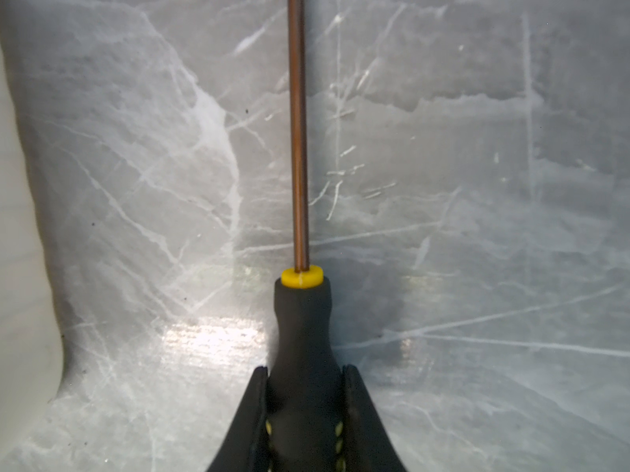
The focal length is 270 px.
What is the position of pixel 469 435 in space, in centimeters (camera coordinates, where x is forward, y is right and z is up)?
(10.5, 6.0, -7.3)

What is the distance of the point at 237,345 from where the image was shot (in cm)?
10.4

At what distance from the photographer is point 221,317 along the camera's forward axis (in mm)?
102

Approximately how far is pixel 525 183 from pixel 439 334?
56 millimetres

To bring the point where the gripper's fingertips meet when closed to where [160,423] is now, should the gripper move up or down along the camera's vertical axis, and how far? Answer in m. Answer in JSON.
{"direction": "down", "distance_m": 0.026}

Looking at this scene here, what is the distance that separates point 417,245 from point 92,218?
118 millimetres

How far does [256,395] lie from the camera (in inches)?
3.06

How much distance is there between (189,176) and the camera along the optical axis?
0.303 ft

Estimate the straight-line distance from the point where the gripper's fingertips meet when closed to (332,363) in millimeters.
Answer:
15

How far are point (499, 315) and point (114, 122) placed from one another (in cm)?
14.8

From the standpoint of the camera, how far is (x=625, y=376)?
0.10m

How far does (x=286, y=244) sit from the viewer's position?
95mm

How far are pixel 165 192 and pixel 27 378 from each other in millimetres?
74

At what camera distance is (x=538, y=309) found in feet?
0.30

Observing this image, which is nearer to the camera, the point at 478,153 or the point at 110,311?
the point at 478,153

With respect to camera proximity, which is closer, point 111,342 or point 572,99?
point 572,99

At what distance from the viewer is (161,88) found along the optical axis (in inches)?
3.43

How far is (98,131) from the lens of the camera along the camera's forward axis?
0.09 metres

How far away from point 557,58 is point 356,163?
0.07 m

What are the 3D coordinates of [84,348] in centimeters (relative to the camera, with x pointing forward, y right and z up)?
(10.9, -9.4, -4.3)

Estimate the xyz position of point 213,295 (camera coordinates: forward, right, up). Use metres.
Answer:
(0.100, -0.038, -0.021)

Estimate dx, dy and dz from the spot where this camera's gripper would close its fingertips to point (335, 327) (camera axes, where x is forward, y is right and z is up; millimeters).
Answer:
(4, 9, 16)

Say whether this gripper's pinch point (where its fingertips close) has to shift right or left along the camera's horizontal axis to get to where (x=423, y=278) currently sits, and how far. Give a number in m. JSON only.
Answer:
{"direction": "right", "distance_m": 0.039}

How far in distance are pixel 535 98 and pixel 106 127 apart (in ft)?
0.46
